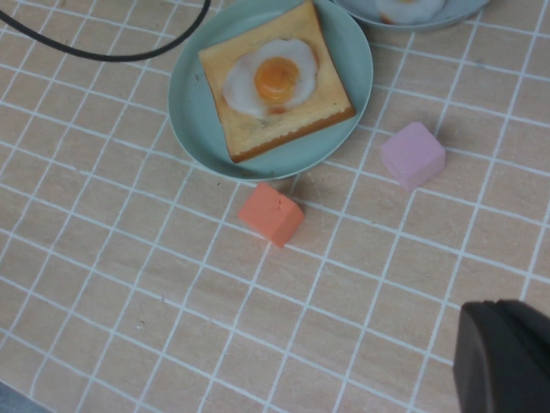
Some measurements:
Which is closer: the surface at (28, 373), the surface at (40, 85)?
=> the surface at (28, 373)
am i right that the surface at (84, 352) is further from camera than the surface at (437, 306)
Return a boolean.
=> true
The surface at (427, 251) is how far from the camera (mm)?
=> ~396 millimeters
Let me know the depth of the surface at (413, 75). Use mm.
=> ~447 millimeters
